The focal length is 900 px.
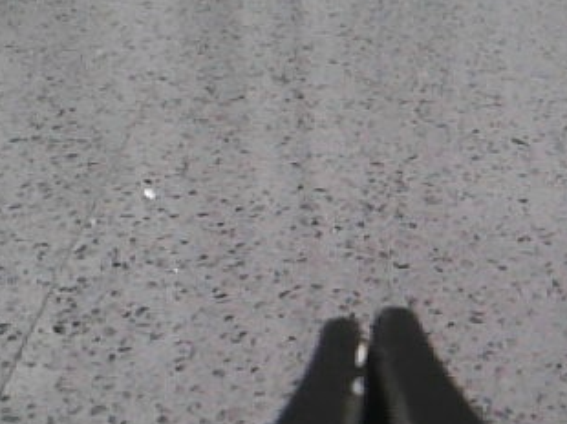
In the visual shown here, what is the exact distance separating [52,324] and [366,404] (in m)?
0.138

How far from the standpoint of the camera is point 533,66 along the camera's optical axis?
1.085 feet

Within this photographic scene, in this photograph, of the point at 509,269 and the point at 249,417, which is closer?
the point at 249,417

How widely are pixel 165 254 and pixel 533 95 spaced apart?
0.150m

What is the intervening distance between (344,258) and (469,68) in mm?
124

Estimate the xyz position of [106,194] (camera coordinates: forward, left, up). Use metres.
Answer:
(0.256, 0.049, 0.005)

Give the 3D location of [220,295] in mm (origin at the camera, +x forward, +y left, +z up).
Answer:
(223, 15, -20)

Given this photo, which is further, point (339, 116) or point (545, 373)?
point (339, 116)

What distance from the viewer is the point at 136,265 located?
232mm

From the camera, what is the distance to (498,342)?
21.2 cm

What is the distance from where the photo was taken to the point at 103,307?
0.719ft

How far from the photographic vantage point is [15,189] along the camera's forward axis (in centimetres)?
25.6

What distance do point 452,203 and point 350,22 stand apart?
0.415 feet

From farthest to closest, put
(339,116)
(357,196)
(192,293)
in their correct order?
(339,116) → (357,196) → (192,293)

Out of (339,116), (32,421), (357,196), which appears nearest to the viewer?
(32,421)

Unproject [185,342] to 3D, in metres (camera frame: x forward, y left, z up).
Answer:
(0.210, 0.022, -0.029)

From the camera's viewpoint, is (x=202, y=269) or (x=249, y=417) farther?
(x=202, y=269)

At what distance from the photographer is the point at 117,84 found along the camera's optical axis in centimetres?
30.7

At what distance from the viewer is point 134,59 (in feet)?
1.057

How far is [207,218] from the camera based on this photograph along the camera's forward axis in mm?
248

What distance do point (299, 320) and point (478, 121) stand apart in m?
0.115

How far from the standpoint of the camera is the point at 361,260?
0.770 feet

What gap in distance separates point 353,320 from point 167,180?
8.0 centimetres
